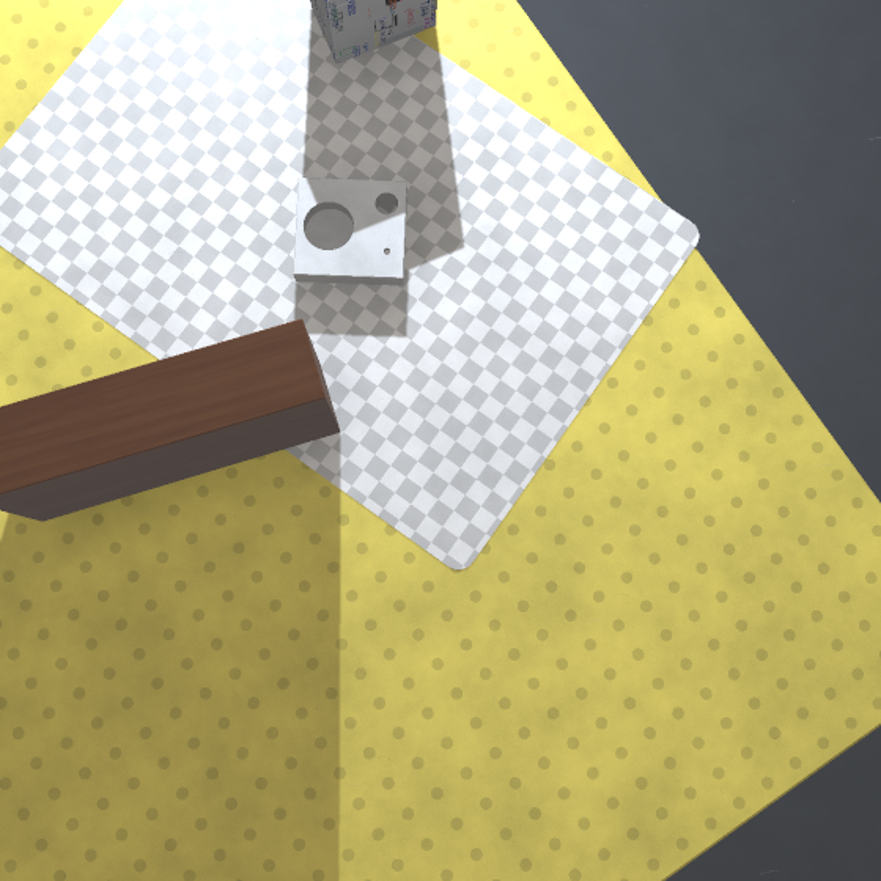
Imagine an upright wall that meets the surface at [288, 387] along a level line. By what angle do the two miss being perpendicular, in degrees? ~0°.
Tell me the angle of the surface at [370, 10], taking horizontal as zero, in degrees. ~90°.
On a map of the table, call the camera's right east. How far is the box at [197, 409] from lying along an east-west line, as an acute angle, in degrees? ~17°.
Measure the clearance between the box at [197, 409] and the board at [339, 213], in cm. ~6.0 cm.
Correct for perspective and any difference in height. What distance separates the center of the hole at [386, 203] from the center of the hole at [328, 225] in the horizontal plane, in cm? ~4.4 cm.
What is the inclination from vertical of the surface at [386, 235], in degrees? ~90°.
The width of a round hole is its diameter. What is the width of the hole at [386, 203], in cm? ~1.6 cm.
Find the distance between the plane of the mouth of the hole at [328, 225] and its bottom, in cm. ~1.4 cm.
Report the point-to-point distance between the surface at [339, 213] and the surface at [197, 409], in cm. ~21.6 cm.
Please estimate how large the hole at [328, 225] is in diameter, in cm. ~3.5 cm.
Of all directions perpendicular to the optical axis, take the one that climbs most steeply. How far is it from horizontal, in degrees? ~9°.
